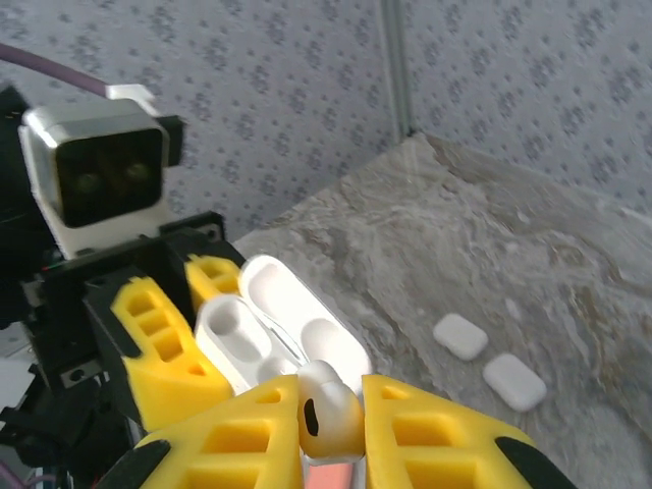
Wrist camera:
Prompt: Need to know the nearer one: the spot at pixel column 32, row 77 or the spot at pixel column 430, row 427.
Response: spot at pixel column 430, row 427

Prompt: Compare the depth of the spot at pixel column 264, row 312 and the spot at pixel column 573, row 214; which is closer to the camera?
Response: spot at pixel column 264, row 312

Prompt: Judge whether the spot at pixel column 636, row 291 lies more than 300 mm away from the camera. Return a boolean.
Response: True

